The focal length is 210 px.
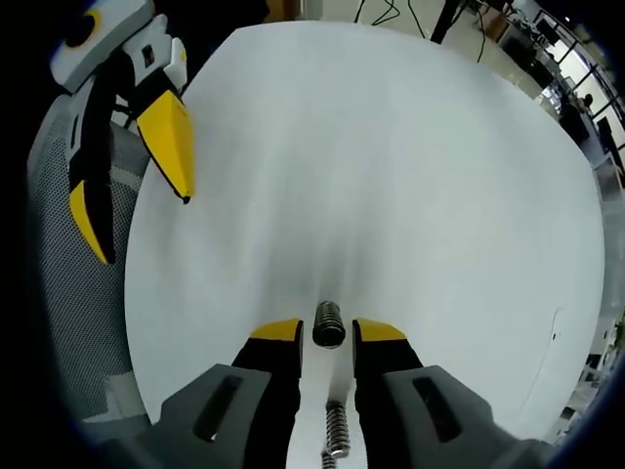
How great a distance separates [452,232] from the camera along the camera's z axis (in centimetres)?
14.9

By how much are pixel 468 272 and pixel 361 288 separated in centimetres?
9.7

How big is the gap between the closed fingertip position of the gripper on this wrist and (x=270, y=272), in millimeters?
56

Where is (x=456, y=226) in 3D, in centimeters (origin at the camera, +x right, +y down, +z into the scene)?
(11.6, -0.5, 15.0)

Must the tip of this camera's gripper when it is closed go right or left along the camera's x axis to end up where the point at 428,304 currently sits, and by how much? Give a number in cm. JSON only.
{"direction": "right", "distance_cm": 8.0}

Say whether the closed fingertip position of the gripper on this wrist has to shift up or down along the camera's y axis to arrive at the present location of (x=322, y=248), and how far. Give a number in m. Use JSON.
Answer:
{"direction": "up", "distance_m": 0.050}

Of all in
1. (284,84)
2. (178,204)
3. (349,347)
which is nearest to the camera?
(349,347)

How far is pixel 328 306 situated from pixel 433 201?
4.64 inches

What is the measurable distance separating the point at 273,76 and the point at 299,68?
0.03 metres

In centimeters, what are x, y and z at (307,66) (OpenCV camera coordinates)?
(-1.6, -19.2, 18.4)

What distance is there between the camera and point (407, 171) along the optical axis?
15.8cm

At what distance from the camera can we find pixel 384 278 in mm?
143

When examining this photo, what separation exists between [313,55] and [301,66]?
0.03m

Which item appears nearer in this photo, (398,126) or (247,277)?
(247,277)

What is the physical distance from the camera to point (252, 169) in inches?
6.28

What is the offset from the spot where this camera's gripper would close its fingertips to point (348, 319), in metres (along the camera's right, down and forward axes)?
(0.016, 0.001, 0.013)

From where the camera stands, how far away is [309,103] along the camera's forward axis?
0.565ft

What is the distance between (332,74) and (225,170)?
0.16 m

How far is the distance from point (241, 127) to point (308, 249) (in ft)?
0.43

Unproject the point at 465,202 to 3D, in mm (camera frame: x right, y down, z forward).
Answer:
(131, -27, 154)

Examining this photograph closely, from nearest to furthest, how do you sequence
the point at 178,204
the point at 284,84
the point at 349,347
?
the point at 349,347
the point at 178,204
the point at 284,84

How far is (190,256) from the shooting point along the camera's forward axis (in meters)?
0.15

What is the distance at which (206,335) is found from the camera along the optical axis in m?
0.14

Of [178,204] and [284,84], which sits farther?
[284,84]

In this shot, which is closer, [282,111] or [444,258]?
[444,258]

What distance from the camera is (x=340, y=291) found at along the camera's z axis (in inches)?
5.59

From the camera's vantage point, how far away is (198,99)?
0.590 feet
